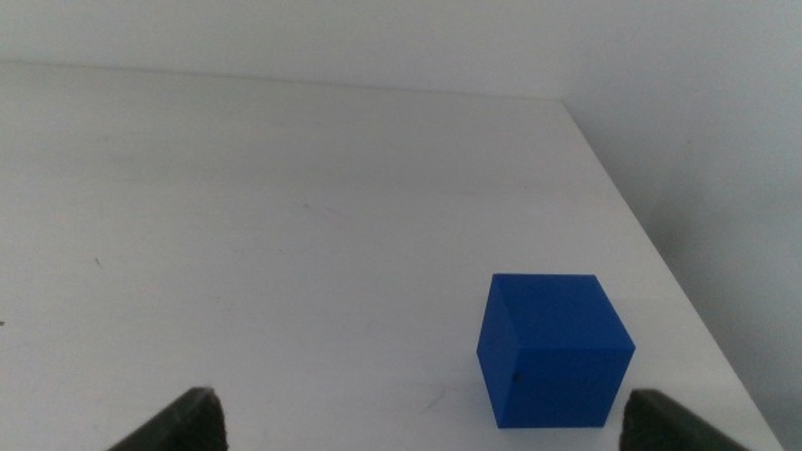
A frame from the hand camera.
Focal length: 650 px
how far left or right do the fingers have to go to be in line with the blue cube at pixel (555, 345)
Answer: Laterally, the blue cube at pixel (555, 345) lies away from the gripper tips by 6.1 centimetres right.
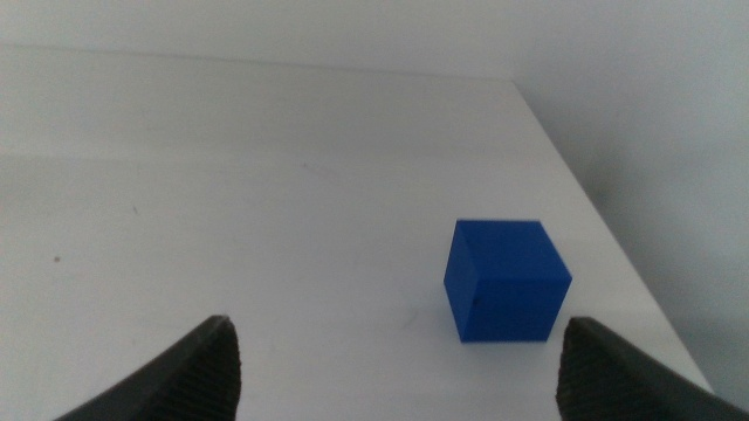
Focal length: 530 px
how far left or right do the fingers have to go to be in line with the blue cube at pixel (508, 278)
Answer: Laterally, the blue cube at pixel (508, 278) lies away from the gripper tips by 6.1 centimetres right.
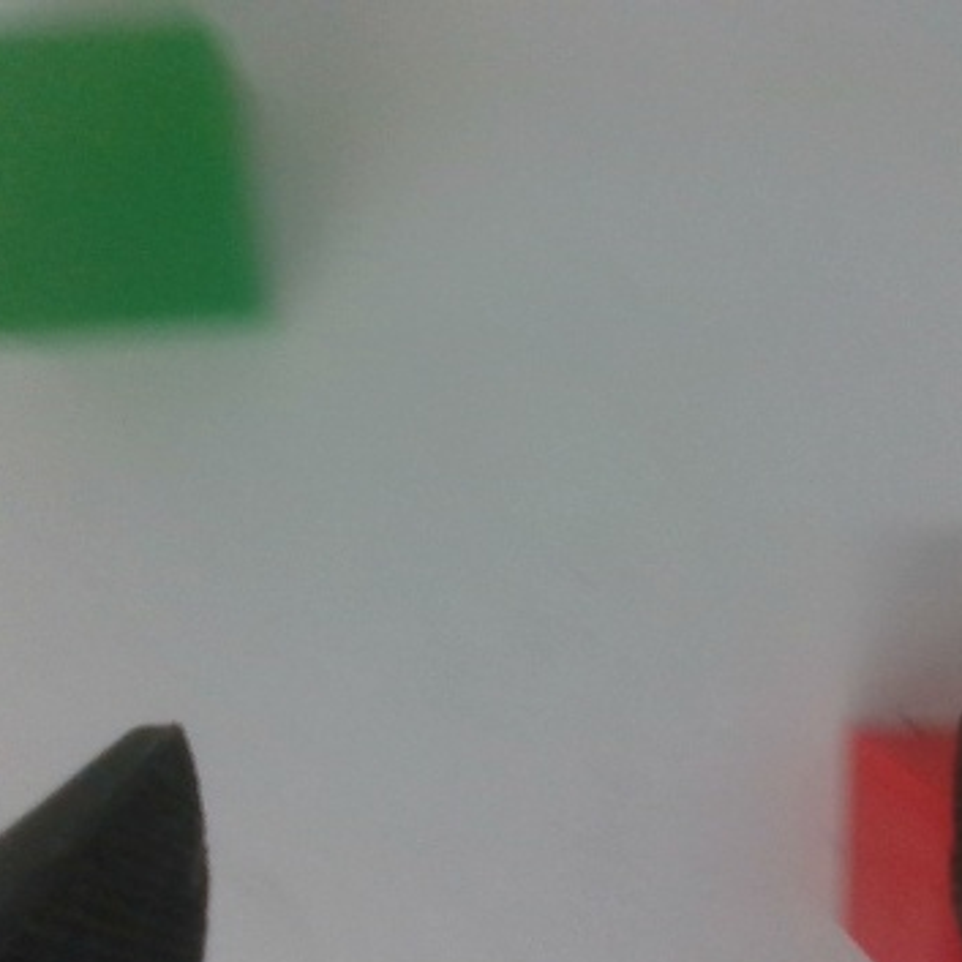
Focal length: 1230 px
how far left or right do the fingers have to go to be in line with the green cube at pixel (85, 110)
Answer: Laterally, the green cube at pixel (85, 110) lies away from the gripper tips by 8.5 centimetres left.
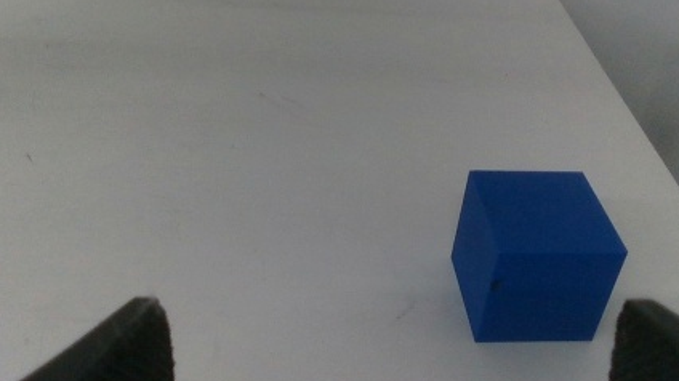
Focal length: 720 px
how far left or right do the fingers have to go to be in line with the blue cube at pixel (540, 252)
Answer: Laterally, the blue cube at pixel (540, 252) lies away from the gripper tips by 6.1 centimetres right.
